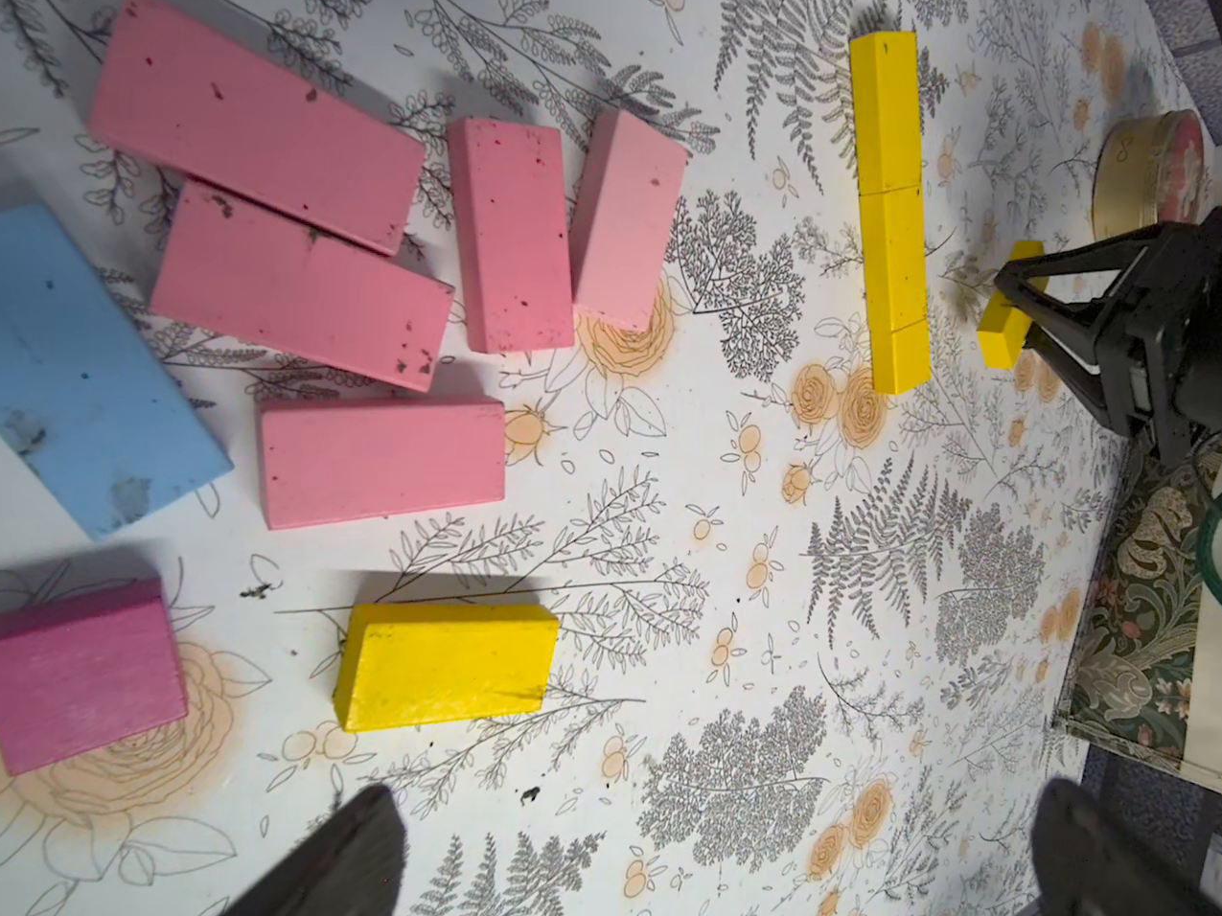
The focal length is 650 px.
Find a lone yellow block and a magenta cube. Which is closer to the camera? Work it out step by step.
Lone yellow block: at (448, 666), depth ≈ 19.3 cm
Magenta cube: at (79, 671), depth ≈ 13.9 cm
Compare the depths: 13.9 < 19.3
Closer to the camera: magenta cube
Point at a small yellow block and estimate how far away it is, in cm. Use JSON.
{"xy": [1008, 331], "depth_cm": 34.0}
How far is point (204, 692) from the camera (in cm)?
16.7
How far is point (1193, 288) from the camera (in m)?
0.254
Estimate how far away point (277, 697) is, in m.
0.178
